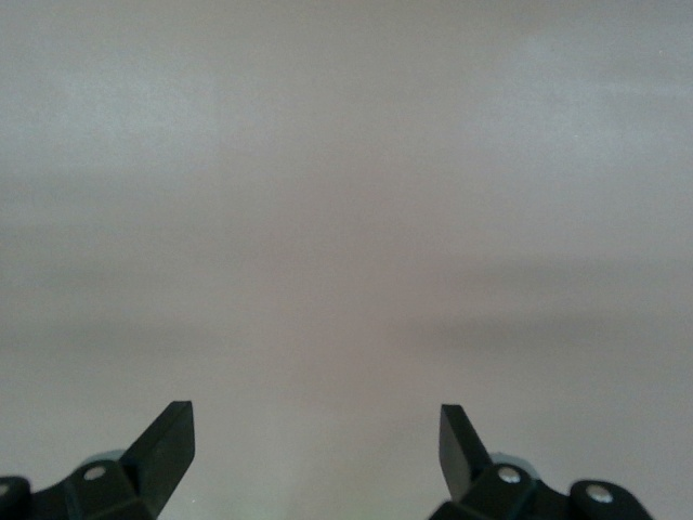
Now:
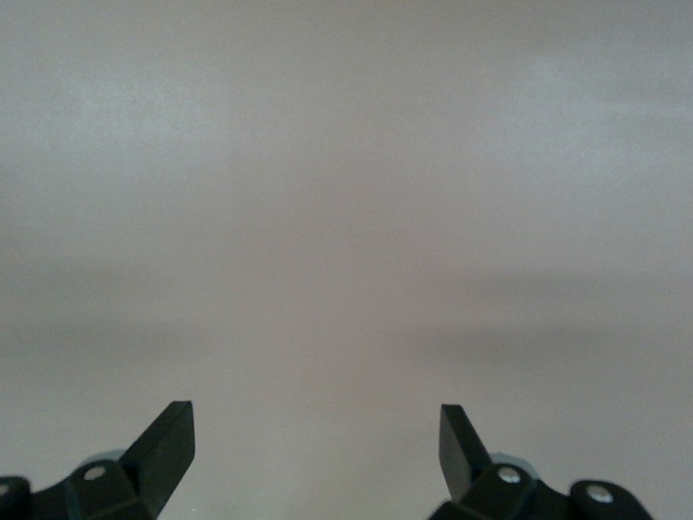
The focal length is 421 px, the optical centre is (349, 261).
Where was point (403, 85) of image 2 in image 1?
[391, 69]
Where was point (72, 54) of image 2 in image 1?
[54, 46]
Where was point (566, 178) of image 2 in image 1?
[560, 160]
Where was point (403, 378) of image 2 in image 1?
[398, 368]
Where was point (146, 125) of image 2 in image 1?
[132, 116]
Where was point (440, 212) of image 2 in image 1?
[432, 199]
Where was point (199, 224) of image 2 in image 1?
[189, 216]
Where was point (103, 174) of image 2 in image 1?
[90, 168]
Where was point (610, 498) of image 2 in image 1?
on the gripper
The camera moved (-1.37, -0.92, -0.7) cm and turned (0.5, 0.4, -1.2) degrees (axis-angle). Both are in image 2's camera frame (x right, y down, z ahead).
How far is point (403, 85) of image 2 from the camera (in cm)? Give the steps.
Same point in image 1: (391, 69)
Lens distortion: small
With the camera's turn undone = (391, 69) rotated by (-0.5, -0.4, 1.2) degrees = (392, 74)
Parallax in x = 392 − 403 = -11 px
Pixels from centre = 392 − 349 = 43 px
Depth = (focal length × move right − pixels from centre × move ahead) ÷ parallax = (421 × (-1.37) − 43 × (-0.7)) ÷ (-11) = (-576.77 − (-30.1)) ÷ (-11) = -546.67 ÷ (-11) = 49.7 cm
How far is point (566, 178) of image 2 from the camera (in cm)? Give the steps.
Same point in image 1: (560, 160)
Lens distortion: small
With the camera's turn undone = (560, 160) rotated by (-0.5, -0.4, 1.2) degrees = (558, 169)
Parallax in y = 169 − 178 = -9 px, too small to triangulate
Depth ≈ 50.7 cm
